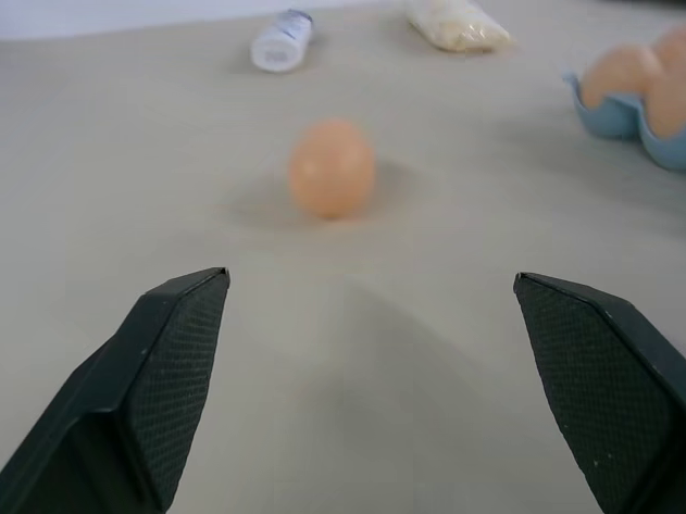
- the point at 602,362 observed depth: 6.9 centimetres
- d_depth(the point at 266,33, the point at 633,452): 32.4 centimetres
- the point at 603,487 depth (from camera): 6.8 centimetres
